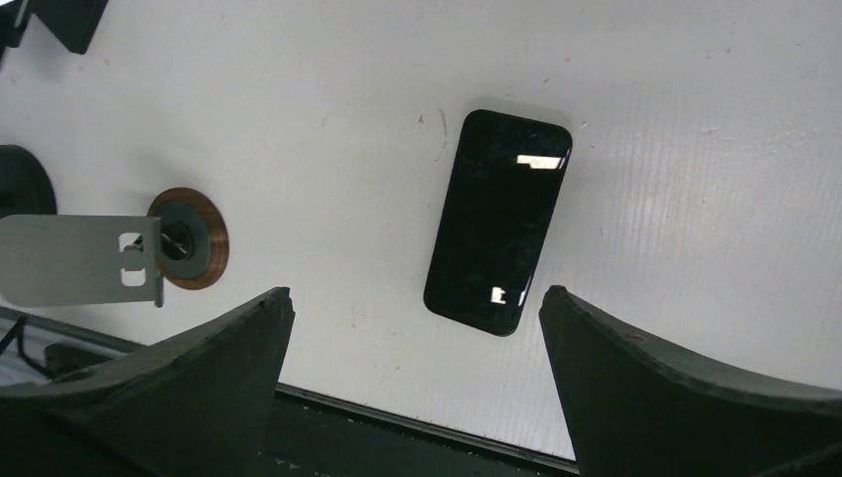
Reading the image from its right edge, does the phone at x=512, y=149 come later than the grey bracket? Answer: no
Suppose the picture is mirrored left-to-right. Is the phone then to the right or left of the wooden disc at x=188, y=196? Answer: left
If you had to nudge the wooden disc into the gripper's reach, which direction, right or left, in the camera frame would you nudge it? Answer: right
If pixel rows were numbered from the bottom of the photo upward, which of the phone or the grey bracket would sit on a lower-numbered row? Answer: the grey bracket
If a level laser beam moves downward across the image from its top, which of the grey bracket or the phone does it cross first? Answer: the phone
